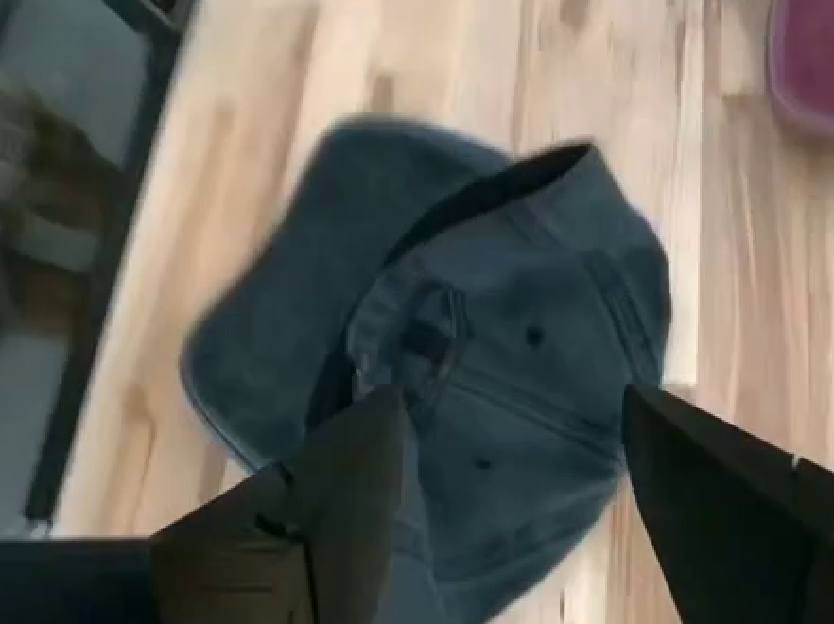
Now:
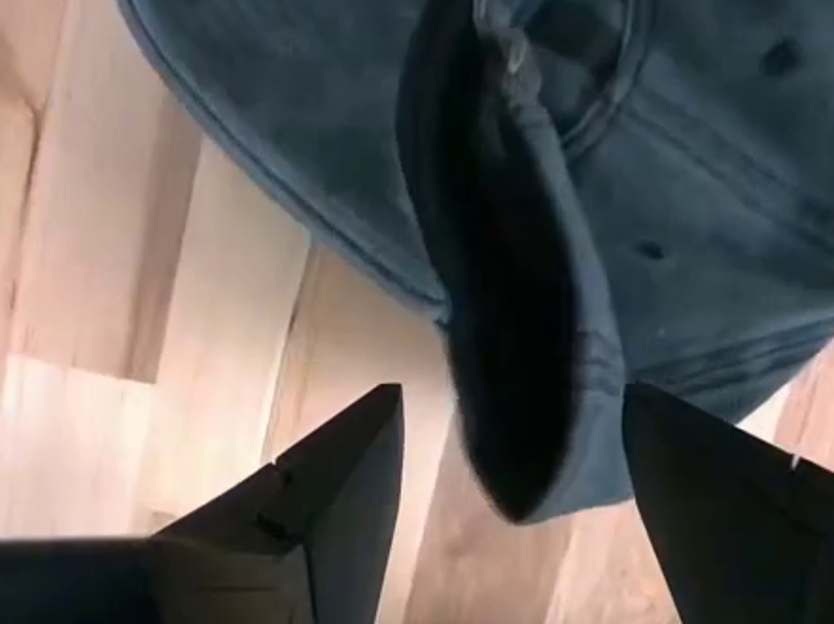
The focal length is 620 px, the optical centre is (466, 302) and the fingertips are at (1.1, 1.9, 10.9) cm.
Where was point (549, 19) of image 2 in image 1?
[409, 336]
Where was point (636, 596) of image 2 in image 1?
out of view
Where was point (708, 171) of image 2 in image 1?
[509, 409]
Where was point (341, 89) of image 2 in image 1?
[281, 395]
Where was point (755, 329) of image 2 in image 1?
[549, 508]
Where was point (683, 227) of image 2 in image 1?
[501, 447]
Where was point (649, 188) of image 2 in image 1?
[475, 425]
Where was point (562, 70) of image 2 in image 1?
[416, 364]
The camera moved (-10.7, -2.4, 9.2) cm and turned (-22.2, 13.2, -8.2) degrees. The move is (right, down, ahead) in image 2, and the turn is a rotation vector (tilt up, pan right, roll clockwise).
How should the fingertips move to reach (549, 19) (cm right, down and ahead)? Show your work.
In image 1: (409, 336)
Lens distortion: small
With the camera's turn undone = (409, 336) rotated by (22.2, -13.2, 8.2) degrees = (263, 62)
Parallax in x = 263 - 549 = -286 px
Pixels from centre = 263 - 466 = -203 px
Depth = (focal length * move right - pixels from centre * move ahead) / parallax = (620 * (-10.7) - (-203) * 9.2) / (-286) = (-6634 - (-1867.6)) / (-286) = -4766.4 / (-286) = 16.7 cm
Right of the camera = (x - centre x) * depth / focal length = (549 - 466) * 16.7 / 620 = 2.2 cm
Down from the camera = (y - centre y) * depth / focal length = (19 - 302) * 16.7 / 620 = -7.6 cm
Offset = (right, down, depth) - fingertips = (2.2, -7.6, 16.7) - (1.1, 1.9, 10.9) = (1.1, -9.5, 5.8) cm
Is that point where the fingertips would close? no
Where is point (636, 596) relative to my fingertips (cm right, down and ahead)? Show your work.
In image 1: out of view, so can't triangulate
Depth by eye: about 19.0 cm
Right of the camera = (x - centre x) * depth / focal length = (636 - 466) * 19.0 / 620 = 5.2 cm
Down from the camera = (y - centre y) * depth / focal length = (596 - 302) * 19.0 / 620 = 9.0 cm
Offset = (right, down, depth) - fingertips = (5.2, 9.0, 19.0) - (1.1, 1.9, 10.9) = (4.1, 7.1, 8.1) cm
Is that point where the fingertips would close? no
